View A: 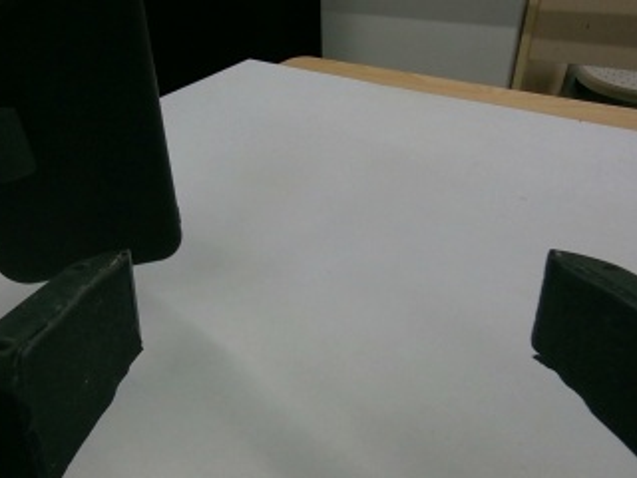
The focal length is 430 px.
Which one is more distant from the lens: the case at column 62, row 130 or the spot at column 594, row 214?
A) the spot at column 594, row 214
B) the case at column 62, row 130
A) the spot at column 594, row 214
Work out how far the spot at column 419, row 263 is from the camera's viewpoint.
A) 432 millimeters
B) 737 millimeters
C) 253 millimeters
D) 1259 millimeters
C) 253 millimeters
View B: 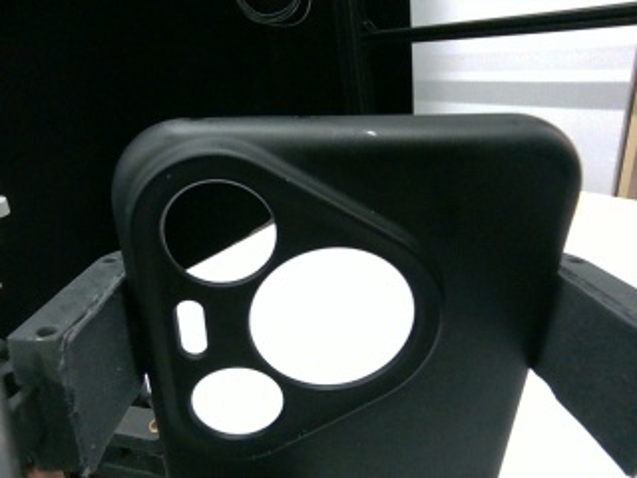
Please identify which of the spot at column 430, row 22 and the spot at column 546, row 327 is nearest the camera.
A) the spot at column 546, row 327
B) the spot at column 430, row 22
A) the spot at column 546, row 327
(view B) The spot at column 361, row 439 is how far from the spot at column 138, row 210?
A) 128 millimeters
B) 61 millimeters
B) 61 millimeters
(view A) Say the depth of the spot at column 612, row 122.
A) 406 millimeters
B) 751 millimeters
A) 406 millimeters
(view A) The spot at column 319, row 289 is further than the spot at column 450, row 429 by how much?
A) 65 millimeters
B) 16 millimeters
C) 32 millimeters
A) 65 millimeters
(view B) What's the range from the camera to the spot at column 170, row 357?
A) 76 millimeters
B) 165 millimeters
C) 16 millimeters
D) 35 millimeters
A) 76 millimeters
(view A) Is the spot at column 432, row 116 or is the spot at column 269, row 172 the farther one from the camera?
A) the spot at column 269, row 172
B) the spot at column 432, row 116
B) the spot at column 432, row 116
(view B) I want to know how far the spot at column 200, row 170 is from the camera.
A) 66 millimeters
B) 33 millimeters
A) 66 millimeters
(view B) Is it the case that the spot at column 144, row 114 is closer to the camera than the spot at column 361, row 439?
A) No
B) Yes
A) No
